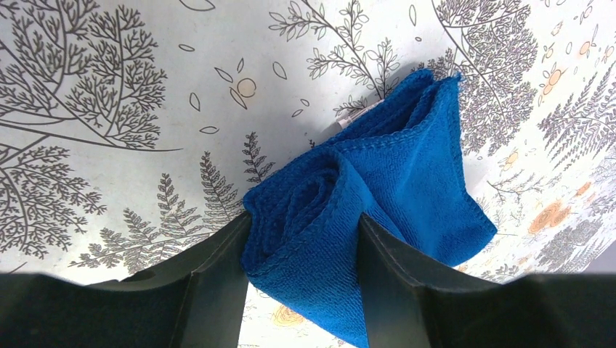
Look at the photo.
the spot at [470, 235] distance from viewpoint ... 21.1 cm.
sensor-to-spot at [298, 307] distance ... 13.3 cm.
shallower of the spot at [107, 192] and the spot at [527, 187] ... The spot at [107, 192].
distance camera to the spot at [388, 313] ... 8.5 cm.
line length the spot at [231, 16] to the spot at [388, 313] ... 10.3 cm.
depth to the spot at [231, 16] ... 10.1 cm.
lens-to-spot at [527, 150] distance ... 23.7 cm.
